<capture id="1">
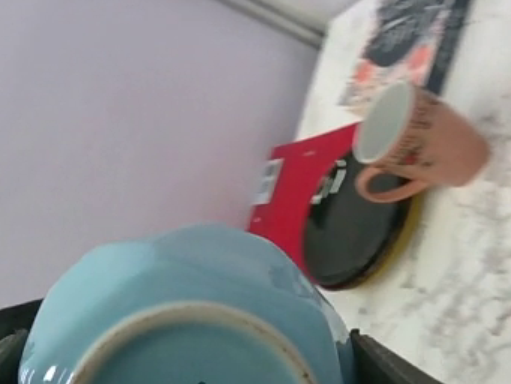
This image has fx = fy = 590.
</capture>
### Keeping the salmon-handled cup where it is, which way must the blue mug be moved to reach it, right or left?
Right.

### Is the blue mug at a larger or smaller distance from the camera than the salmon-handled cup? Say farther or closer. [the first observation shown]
Closer.

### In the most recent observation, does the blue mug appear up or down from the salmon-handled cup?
Down.

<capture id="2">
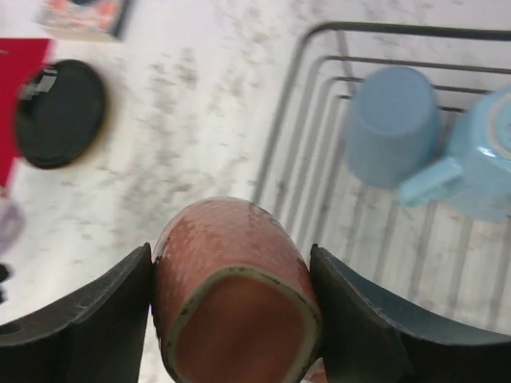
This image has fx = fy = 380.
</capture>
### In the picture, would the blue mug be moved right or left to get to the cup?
Left.

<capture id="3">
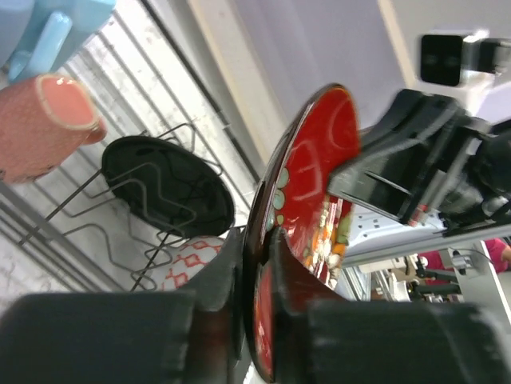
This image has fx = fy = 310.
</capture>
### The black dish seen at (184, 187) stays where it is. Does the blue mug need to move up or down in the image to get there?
Down.

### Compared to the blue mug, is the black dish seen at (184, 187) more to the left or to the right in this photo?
Right.

